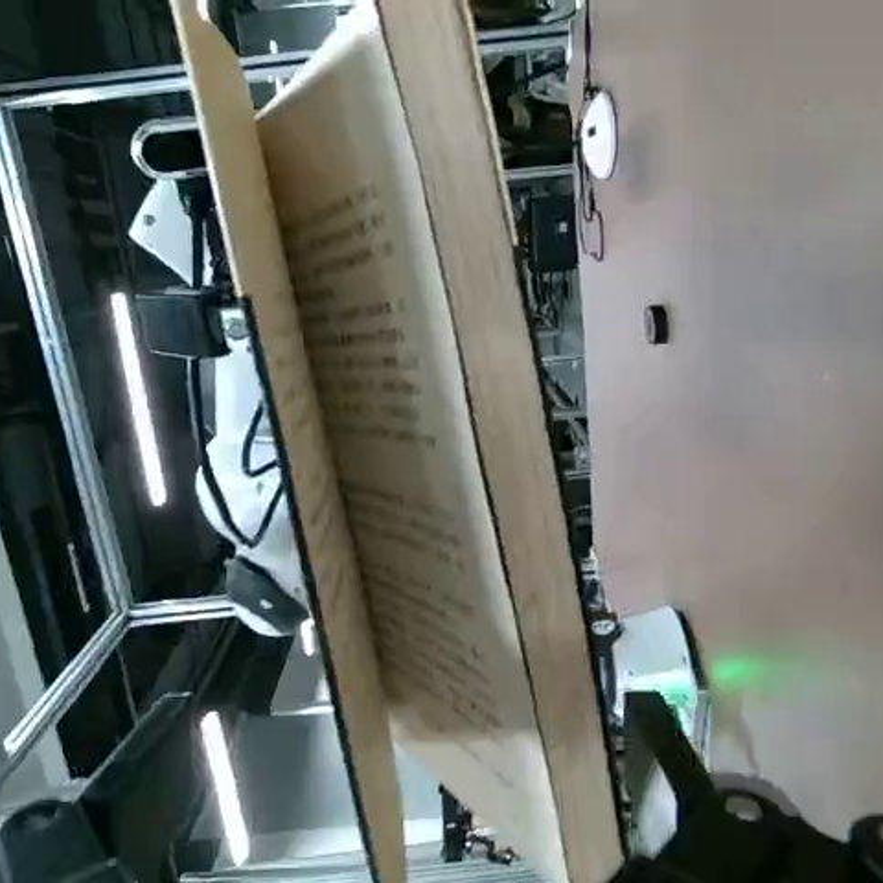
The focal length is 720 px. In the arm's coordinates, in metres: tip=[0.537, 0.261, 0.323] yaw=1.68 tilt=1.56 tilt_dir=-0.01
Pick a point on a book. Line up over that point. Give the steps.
Book: at (363, 194)
Spot straight below the gripper: (497, 687)
Gap right in the image ≈ -0.105 m
Gap up in the image ≈ 0.013 m
Image right, in the arm's axes = (cos(yaw), sin(yaw)) = (cos(1.68), sin(1.68)) = (-0.109, 0.994)
Image up, in the arm's axes = (-sin(yaw), cos(yaw)) = (-0.994, -0.109)
Move = gap right × image right + gap up × image up = -0.105 × (-0.109, 0.994) + 0.013 × (-0.994, -0.109) = (-0.001, -0.106) m
Goal = tip + move = (0.537, 0.261) + (-0.001, -0.106) = (0.536, 0.155) m
Distance to move = √((-0.001)² + (-0.106)²) = 0.106 m
Lined up already (within 0.02 m)? 0.106 ≥ 0.02, so no
